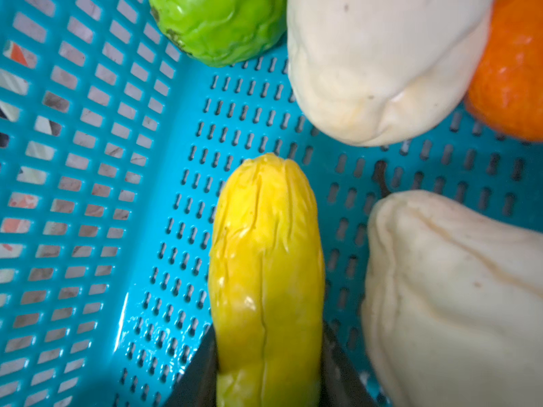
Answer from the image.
the yellow mango at (265, 264) to the spot at (462, 129) dist = 11 centimeters
closest to lens, the spot at (176, 329) or the yellow mango at (265, 264) = the yellow mango at (265, 264)
the spot at (313, 31) depth value = 7 centimeters
